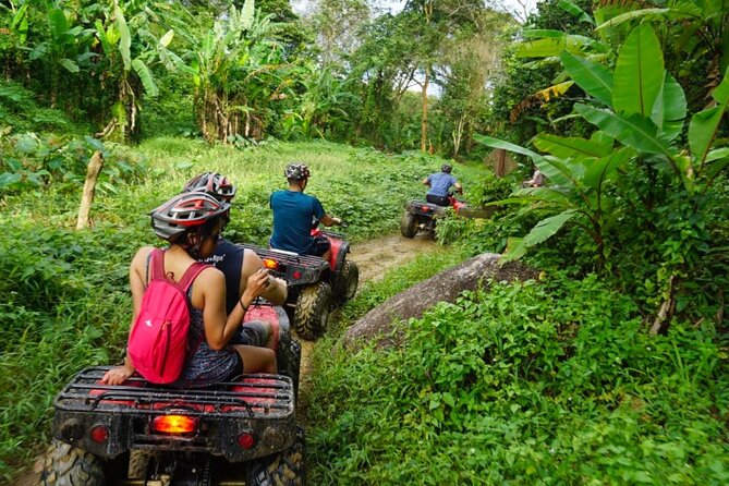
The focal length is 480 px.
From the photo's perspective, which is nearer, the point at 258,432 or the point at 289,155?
the point at 258,432

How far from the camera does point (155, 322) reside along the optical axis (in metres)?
2.10

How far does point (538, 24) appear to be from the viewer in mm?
14078

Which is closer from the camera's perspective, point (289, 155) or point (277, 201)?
point (277, 201)

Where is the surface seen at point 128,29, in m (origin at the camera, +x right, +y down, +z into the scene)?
(-5.55, -5.00, 11.30)

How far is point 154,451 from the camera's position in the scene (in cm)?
232

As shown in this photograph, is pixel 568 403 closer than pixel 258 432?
No

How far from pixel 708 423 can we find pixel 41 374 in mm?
4255

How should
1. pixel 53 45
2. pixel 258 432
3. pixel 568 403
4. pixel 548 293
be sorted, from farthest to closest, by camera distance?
1. pixel 53 45
2. pixel 548 293
3. pixel 568 403
4. pixel 258 432

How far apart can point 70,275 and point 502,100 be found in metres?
14.0

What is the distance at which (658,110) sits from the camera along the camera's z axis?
340cm

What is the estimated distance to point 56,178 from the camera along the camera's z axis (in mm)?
7617

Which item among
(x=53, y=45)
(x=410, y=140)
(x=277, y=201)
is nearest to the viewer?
(x=277, y=201)

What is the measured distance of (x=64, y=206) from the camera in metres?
6.73

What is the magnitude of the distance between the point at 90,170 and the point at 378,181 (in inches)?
371

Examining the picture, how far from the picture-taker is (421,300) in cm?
450

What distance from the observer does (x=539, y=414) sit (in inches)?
115

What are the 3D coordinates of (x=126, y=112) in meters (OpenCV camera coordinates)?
(-6.59, -3.61, 13.35)

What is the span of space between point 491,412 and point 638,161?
8.26 ft

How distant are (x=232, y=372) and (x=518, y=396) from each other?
1797 mm

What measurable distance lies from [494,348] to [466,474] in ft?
3.47

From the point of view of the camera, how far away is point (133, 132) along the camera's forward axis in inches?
542

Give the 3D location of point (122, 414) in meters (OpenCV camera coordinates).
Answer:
(-1.04, 0.74, 2.08)
